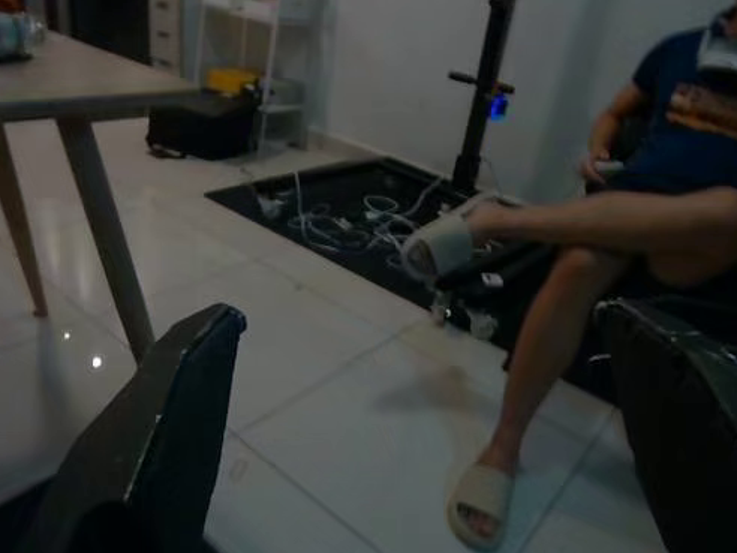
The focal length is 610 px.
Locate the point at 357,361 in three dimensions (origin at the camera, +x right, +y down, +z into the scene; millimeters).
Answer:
(-25, 199, 1452)

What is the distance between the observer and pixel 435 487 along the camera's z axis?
3.753ft

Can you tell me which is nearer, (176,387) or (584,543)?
(176,387)

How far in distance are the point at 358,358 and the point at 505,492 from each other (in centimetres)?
49.0

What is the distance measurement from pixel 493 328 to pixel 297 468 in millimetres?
683

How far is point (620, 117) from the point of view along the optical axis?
148.0cm

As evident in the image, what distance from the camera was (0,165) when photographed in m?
1.205

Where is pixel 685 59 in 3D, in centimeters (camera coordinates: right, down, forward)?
(68.9, -47.2, 128.6)

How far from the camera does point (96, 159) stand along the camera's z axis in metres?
0.862

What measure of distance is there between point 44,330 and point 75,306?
0.365ft

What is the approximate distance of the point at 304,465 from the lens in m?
1.143

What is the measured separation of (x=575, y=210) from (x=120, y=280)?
76.1cm

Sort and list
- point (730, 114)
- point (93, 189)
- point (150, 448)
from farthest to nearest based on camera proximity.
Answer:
point (730, 114), point (93, 189), point (150, 448)

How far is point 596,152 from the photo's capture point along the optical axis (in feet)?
4.739

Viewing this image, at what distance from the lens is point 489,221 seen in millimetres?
1143

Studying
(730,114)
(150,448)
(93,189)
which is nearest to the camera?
(150,448)

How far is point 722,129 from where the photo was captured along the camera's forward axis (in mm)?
1234

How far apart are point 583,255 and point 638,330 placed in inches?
39.97

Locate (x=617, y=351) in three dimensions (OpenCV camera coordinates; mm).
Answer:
(44, 13, 108)

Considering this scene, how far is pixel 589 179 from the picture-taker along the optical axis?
4.591 feet

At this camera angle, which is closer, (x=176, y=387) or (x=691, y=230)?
(x=176, y=387)

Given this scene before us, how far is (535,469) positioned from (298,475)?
0.468 metres
